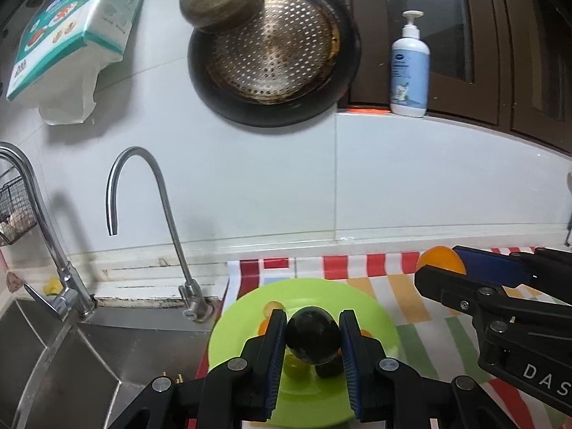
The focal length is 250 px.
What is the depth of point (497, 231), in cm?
43.9
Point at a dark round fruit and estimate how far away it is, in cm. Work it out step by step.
Position in the image: (311, 330)
Endpoints: (293, 353), (333, 319)
Size in pixels = sqrt((333 - 293)^2 + (353 - 319)^2) = 52 px
Actual size: about 2.4 cm
Depth = focal length * actual size / size in pixels = 250 * 2.4 / 52 = 11.5 cm
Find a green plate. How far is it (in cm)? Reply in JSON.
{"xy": [311, 401], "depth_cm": 22.0}
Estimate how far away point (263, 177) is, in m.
0.356
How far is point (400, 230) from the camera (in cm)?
42.3
